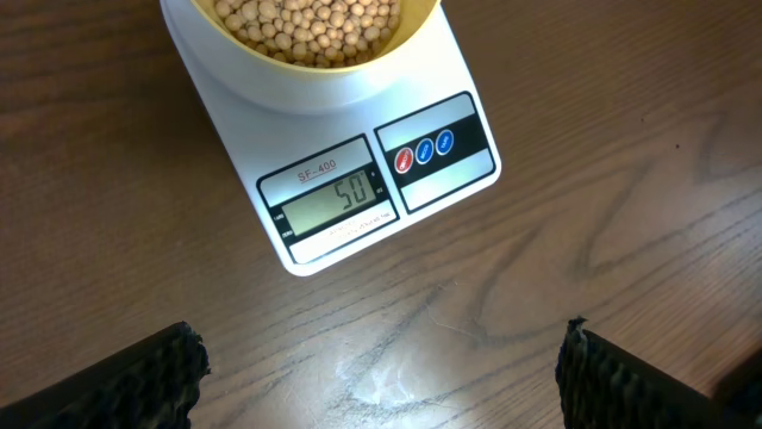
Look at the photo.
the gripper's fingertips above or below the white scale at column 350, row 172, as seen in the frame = Below.
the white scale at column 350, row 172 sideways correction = 19 millimetres left.
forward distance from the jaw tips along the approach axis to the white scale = 141 millimetres.
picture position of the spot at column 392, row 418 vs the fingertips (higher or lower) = Lower.
